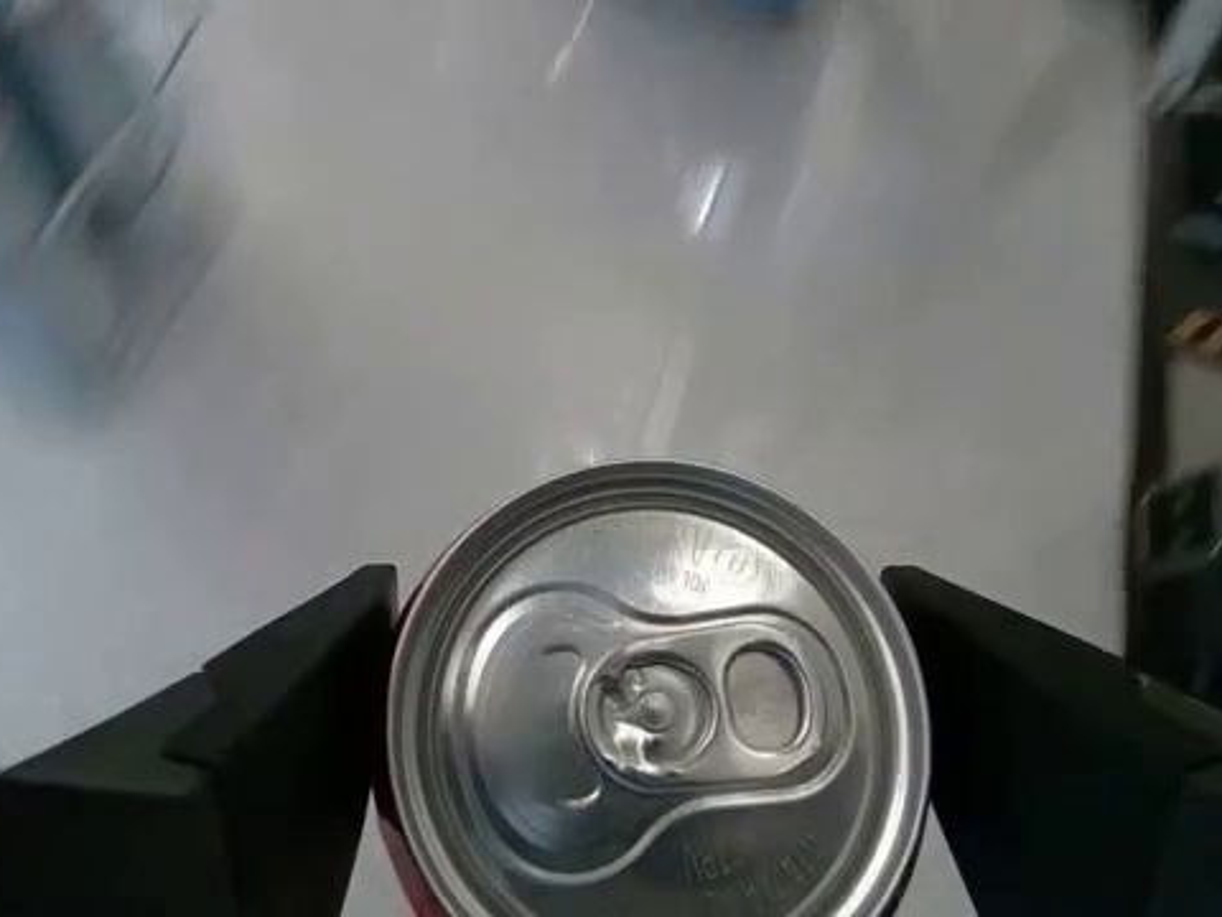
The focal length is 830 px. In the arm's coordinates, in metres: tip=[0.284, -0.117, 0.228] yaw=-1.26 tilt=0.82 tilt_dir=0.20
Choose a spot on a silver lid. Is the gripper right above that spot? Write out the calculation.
Silver lid: at (655, 694)
Spot straight below the gripper: (655, 609)
Gap right in the picture ≈ -0.005 m
Gap up in the picture ≈ -0.014 m
Picture right, in the arm's axes = (cos(yaw), sin(yaw)) = (cos(-1.26), sin(-1.26)) = (0.306, -0.952)
Picture up, in the arm's axes = (-sin(yaw), cos(yaw)) = (0.952, 0.306)
Move = gap right × picture right + gap up × picture up = -0.005 × (0.306, -0.952) + (-0.014) × (0.952, 0.306) = (-0.015, 0.000) m
New position = tip + move = (0.284, -0.117) + (-0.015, 0.000) = (0.269, -0.117) m
Length of the move = √((-0.015)² + 0.000²) = 0.015 m
Lined up (within 0.02 m)? 0.015 < 0.02, so yes
